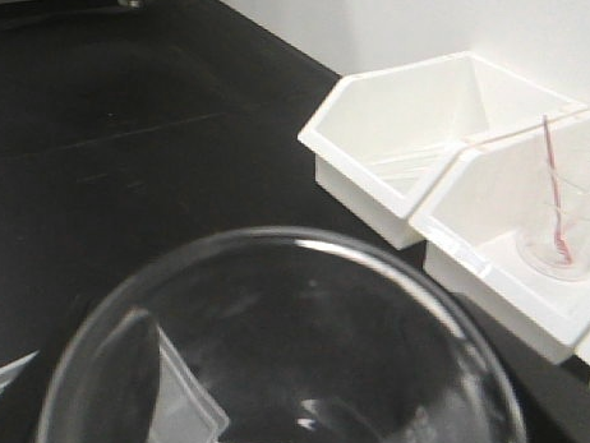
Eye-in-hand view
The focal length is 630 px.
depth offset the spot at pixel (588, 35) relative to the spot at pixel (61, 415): 52.0 centimetres
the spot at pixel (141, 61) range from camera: 89.0 centimetres
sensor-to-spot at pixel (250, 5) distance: 101.9 centimetres
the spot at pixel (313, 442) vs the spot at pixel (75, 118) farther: the spot at pixel (75, 118)
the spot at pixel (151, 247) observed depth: 58.9 centimetres
